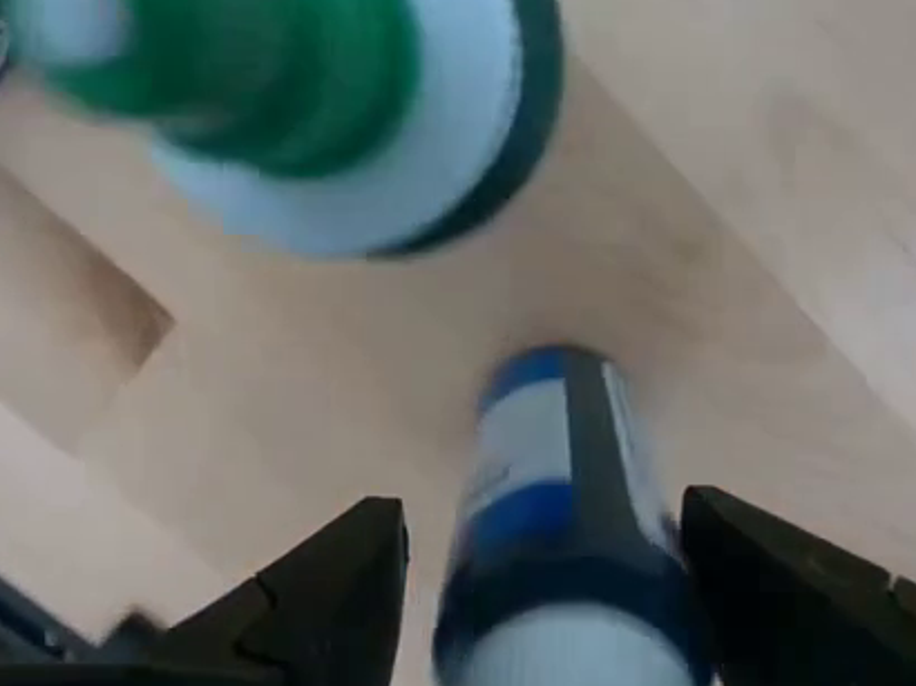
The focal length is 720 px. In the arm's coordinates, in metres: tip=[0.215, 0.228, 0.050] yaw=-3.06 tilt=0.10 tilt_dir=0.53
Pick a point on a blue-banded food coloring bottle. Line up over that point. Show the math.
Blue-banded food coloring bottle: pixel (557, 521)
Spot straight below the gripper: (548, 510)
Error right in the image ≈ 0.001 m
Error up in the image ≈ 0.008 m
Image right, in the arm's axes = (cos(yaw), sin(yaw)) = (cos(-3.06), sin(-3.06)) = (-0.997, -0.082)
Image up, in the arm's axes = (-sin(yaw), cos(yaw)) = (0.082, -0.997)
Move = error right · image right + error up · image up = 0.001 · (-0.997, -0.082) + 0.008 · (0.082, -0.997) = (0.000, -0.008) m
New position = tip + move = (0.215, 0.228) + (0.000, -0.008) = (0.215, 0.220) m
Length of the move = √(0.000² + (-0.008)²) = 0.008 m
Lined up before moving (within 0.02 m)? 0.008 < 0.02, so yes
